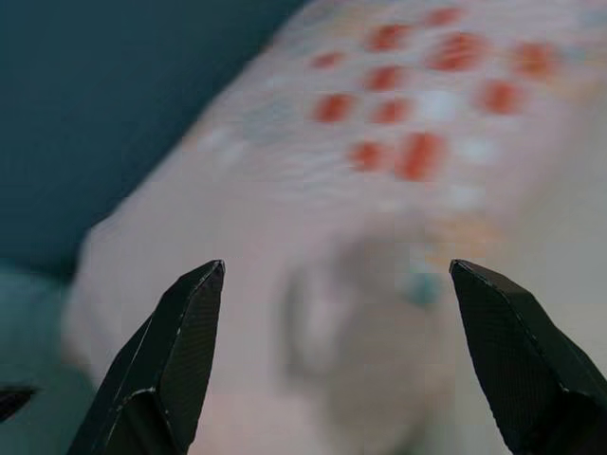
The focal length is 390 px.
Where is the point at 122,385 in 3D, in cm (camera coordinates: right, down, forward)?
(-3.2, 2.9, 6.7)

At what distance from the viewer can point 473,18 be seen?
0.336 m

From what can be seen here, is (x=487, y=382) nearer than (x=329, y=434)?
Yes

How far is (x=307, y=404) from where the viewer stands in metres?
0.215

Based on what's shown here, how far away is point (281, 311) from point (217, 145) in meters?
0.166

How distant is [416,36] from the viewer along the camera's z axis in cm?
32.8

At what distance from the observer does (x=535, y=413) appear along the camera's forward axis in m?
0.072

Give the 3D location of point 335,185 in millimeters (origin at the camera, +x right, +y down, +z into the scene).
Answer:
(22, -25, 275)

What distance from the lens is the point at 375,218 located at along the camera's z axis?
0.870 feet

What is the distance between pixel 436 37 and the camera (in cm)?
32.6

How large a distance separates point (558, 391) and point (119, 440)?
0.074m

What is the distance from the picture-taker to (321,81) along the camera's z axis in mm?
332

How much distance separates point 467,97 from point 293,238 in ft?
0.626

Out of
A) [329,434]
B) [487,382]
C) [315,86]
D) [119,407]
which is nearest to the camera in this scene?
[119,407]

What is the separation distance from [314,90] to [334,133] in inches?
2.17

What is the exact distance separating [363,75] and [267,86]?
3.66 inches

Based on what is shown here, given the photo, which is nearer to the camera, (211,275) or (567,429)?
(567,429)

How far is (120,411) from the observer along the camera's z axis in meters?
0.062

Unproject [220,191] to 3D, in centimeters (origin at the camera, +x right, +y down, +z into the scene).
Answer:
(-6.6, -2.3, 30.1)

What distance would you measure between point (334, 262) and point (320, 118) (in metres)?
0.124

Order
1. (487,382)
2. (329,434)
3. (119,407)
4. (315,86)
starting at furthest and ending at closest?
(315,86) > (329,434) > (487,382) > (119,407)

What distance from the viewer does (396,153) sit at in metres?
0.288
